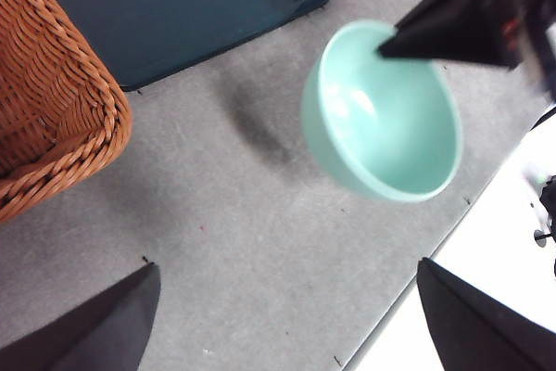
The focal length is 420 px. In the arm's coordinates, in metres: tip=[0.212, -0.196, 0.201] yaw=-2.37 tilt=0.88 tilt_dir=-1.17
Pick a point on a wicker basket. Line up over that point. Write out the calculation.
Wicker basket: at (59, 114)
Where the gripper would land: (181, 328)
Error right in the image ≈ -0.092 m
Error up in the image ≈ 0.116 m
Image right, in the arm's axes = (cos(yaw), sin(yaw)) = (cos(-2.37), sin(-2.37)) = (-0.717, -0.697)
Image up, in the arm's axes = (-sin(yaw), cos(yaw)) = (0.697, -0.717)
Move = error right × image right + error up × image up = -0.092 × (-0.717, -0.697) + 0.116 × (0.697, -0.717) = (0.147, -0.019) m
New position = tip + move = (0.212, -0.196) + (0.147, -0.019) = (0.359, -0.215) m
Length of the move = √(0.147² + (-0.019)²) = 0.148 m
Lined up to begin with (within 0.02 m)? 0.148 ≥ 0.02, so no
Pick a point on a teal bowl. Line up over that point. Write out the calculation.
Teal bowl: at (381, 124)
Where the gripper would land: (181, 328)
Error right in the image ≈ 0.137 m
Error up in the image ≈ 0.158 m
Image right, in the arm's axes = (cos(yaw), sin(yaw)) = (cos(-2.37), sin(-2.37)) = (-0.717, -0.697)
Image up, in the arm's axes = (-sin(yaw), cos(yaw)) = (0.697, -0.717)
Move = error right × image right + error up × image up = 0.137 × (-0.717, -0.697) + 0.158 × (0.697, -0.717) = (0.012, -0.209) m
New position = tip + move = (0.212, -0.196) + (0.012, -0.209) = (0.224, -0.405) m
Length of the move = √(0.012² + (-0.209)²) = 0.209 m
Lined up to begin with (within 0.02 m)? 0.209 ≥ 0.02, so no
